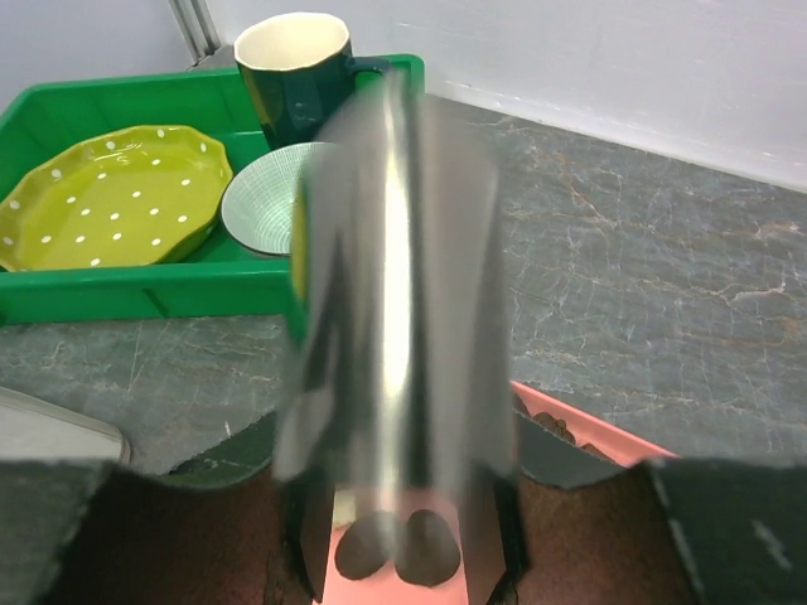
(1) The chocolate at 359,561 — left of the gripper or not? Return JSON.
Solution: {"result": true}
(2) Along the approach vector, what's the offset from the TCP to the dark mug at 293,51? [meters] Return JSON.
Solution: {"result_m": 0.305}
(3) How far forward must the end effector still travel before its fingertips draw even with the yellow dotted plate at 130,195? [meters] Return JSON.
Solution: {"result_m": 0.267}
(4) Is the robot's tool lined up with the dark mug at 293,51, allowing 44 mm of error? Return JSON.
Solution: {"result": false}
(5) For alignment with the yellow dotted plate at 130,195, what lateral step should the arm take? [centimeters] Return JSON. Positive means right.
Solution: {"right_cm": -23.1}
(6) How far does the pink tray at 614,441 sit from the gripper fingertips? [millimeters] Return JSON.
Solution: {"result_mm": 177}
